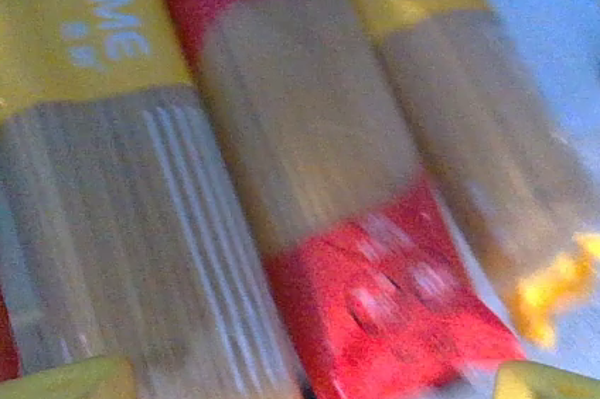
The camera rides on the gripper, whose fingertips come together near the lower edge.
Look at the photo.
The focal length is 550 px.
In this image, how far are the gripper's fingertips from the red pack located at (320, 174) (centimeters)? Leave out the unit.
=> 12.8
